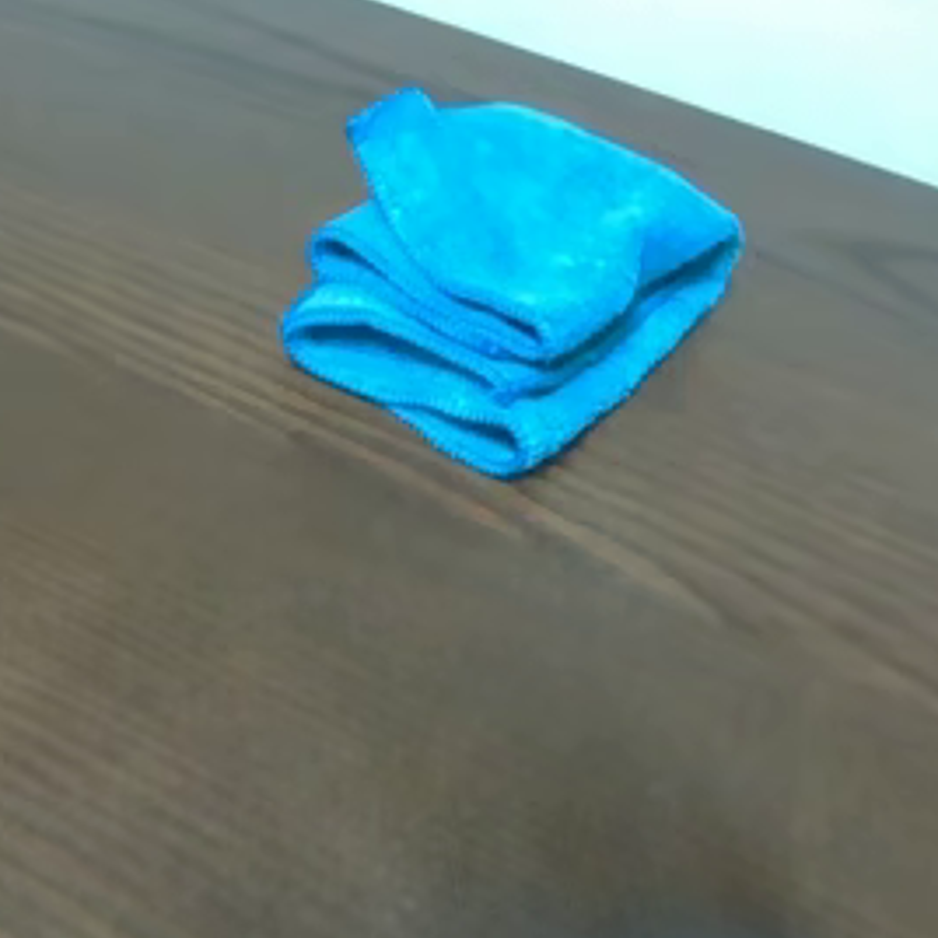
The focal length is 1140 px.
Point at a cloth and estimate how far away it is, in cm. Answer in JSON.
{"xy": [526, 267], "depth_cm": 36.4}
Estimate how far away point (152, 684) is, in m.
0.276
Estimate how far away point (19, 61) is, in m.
0.501
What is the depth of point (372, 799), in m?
0.263
